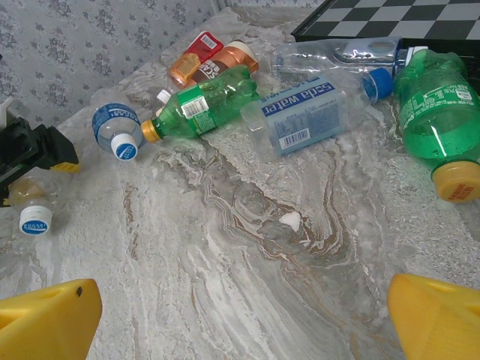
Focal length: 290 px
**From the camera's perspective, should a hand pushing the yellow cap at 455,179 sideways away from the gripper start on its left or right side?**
left

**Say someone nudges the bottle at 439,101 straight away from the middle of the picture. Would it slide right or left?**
right

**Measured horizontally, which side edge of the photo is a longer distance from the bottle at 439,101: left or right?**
left

